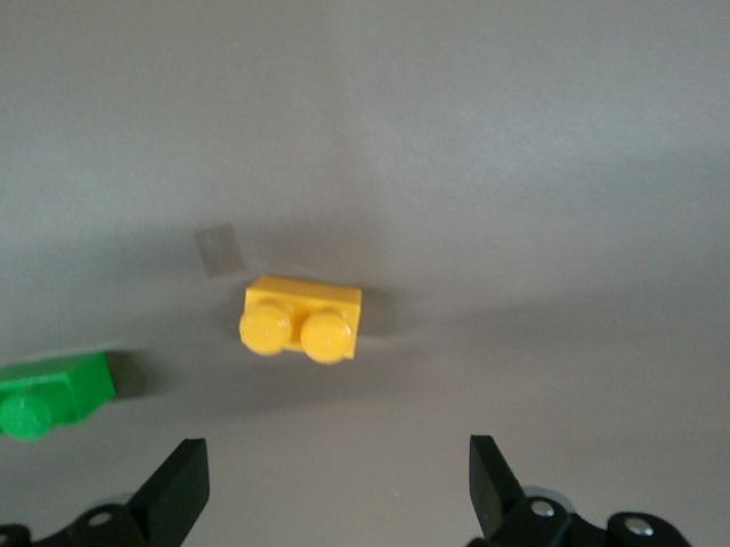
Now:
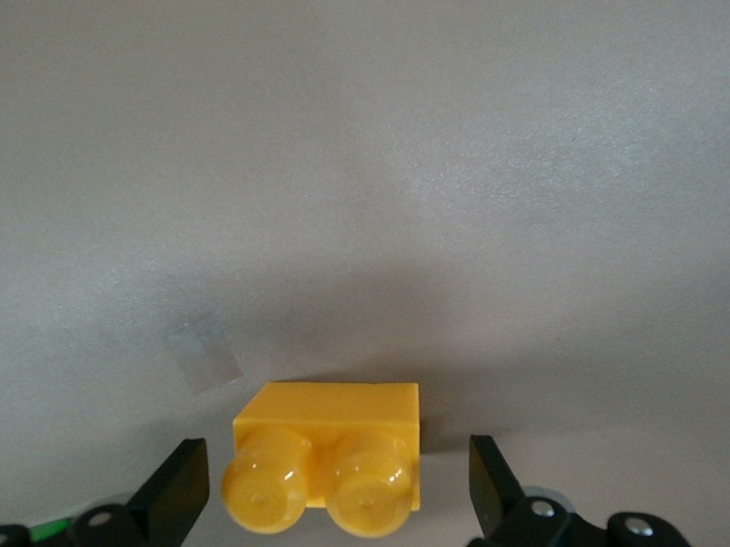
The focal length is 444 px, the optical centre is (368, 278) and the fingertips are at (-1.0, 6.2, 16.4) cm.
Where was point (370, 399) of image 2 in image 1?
[330, 292]
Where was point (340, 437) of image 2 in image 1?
[311, 308]
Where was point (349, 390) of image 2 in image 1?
[317, 286]
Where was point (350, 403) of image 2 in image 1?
[318, 292]
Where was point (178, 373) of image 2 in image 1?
[200, 260]
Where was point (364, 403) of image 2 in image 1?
[327, 293]
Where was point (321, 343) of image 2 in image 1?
[302, 255]
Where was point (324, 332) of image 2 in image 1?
[305, 248]
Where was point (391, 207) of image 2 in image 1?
[362, 173]
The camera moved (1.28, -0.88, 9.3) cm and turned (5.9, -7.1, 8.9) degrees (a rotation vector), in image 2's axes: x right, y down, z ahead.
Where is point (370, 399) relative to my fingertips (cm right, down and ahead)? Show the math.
Same point in image 1: (330, 292)
Lens distortion: small
Corrected for the turn = (330, 292) rotated by (-5.9, 7.1, -8.9) degrees = (391, 339)
Disparity in y = 339 − 399 = -60 px
Pixels from centre = 339 − 278 = 61 px
Depth = (focal length × move down − pixels from centre × move ahead) ÷ disparity = (444 × (-0.88) − 61 × 9.3) ÷ (-60) = (-390.72 − 567.3) ÷ (-60) = -958.02 ÷ (-60) = 16.0 cm
Right of the camera = (x − centre x) × depth ÷ focal length = (370 − 368) × 16.0 ÷ 444 = 0.1 cm
Down from the camera = (y − centre y) × depth ÷ focal length = (399 − 278) × 16.0 ÷ 444 = 4.4 cm
Offset = (right, down, depth) − fingertips = (0.1, 4.4, 16.0) − (-1.0, 6.2, 16.4) = (1.1, -1.8, -0.4) cm
Between the fingers? no
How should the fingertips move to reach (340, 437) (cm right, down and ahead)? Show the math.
Same point in image 1: (311, 308)
Lens distortion: small
Corrected for the turn = (311, 308) rotated by (-5.9, 7.1, -8.9) degrees = (375, 358)
Disparity in y = 358 − 437 = -79 px
Pixels from centre = 358 − 278 = 80 px
Depth = (focal length × move down − pixels from centre × move ahead) ÷ disparity = (444 × (-0.88) − 80 × 9.3) ÷ (-79) = (-390.72 − 744) ÷ (-79) = -1134.72 ÷ (-79) = 14.4 cm
Right of the camera = (x − centre x) × depth ÷ focal length = (340 − 368) × 14.4 ÷ 444 = -0.9 cm
Down from the camera = (y − centre y) × depth ÷ focal length = (437 − 278) × 14.4 ÷ 444 = 5.2 cm
Offset = (right, down, depth) − fingertips = (-0.9, 5.2, 14.4) − (-1.0, 6.2, 16.4) = (0.1, -1.0, -2.0) cm
Between the fingers? maybe
